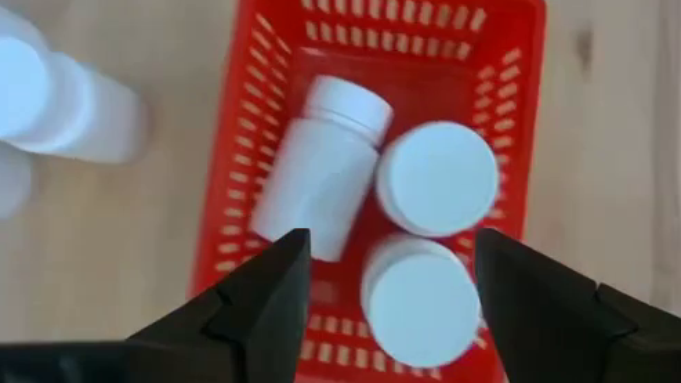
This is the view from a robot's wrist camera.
<question>What is the lateral distance, with direction, from the gripper tips to the round white cap at pixel (x=341, y=103) in metres? No need to be exact. Positive means right.</question>
<answer>-0.02</answer>
<question>How far forward is the bottle at pixel (x=317, y=185), measured from the fingertips along where the gripper points in metres? No need to be exact.</question>
<answer>0.07</answer>
<question>How far is the red basket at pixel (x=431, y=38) beyond where the jaws currently end, along the gripper axis in metres? No need to be exact.</question>
<answer>0.11</answer>
<question>Which way, and how far, should the hand shift sideways to be centered on the bottle at pixel (x=317, y=185) in metres? No need to be exact. Count right as positive.</question>
<answer>-0.03</answer>
<question>need to line the fingers up with the red basket, which way, left or right?</question>
<answer>right</answer>
<question>How much reach is still needed along the approach axis to get level with the round white cap at pixel (x=341, y=103) in metres? No need to be exact.</question>
<answer>0.08</answer>
